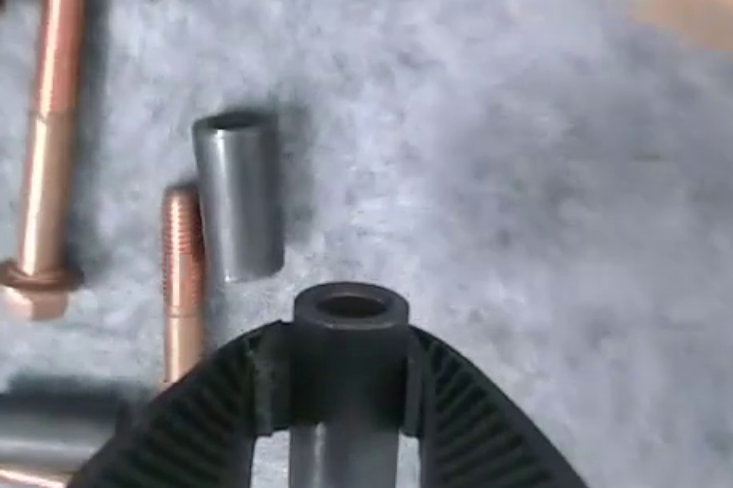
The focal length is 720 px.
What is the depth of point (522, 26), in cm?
15.7
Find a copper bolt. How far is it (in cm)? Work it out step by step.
Location: (36, 280)
Opposite edges: (35, 319), (40, 28)
Size in pixels = √((40 - 35)² + (319 - 28)²) = 291 px
Physical size ≈ 6.5 cm
Depth = focal length · physical size / size in pixels = 720 · 6.5 / 291 = 16.1 cm
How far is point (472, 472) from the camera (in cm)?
9.5
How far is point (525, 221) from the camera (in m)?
0.18
